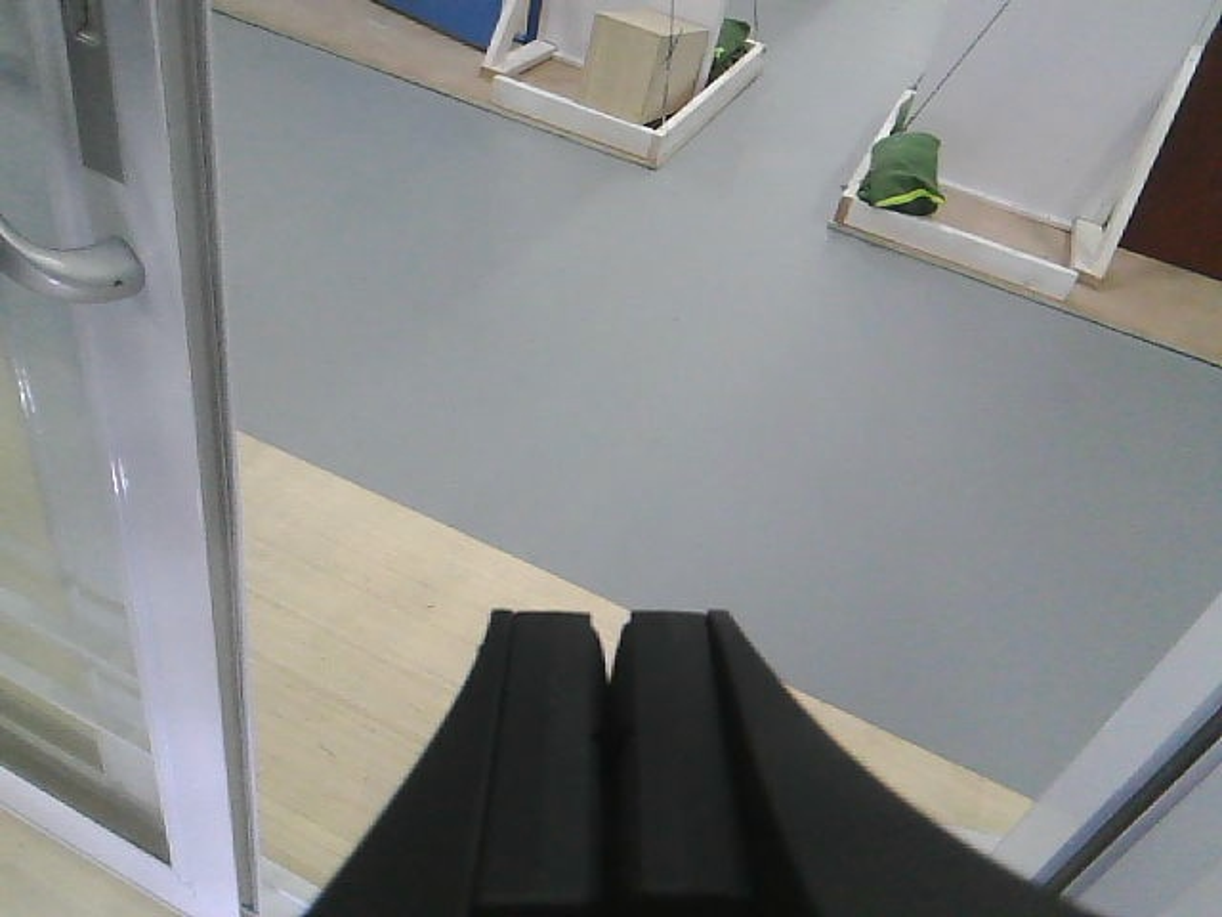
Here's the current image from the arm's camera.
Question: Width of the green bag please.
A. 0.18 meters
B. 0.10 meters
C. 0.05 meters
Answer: A. 0.18 meters

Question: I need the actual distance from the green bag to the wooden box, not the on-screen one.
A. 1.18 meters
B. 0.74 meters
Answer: B. 0.74 meters

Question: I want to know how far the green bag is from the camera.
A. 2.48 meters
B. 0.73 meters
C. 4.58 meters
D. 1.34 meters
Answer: A. 2.48 meters

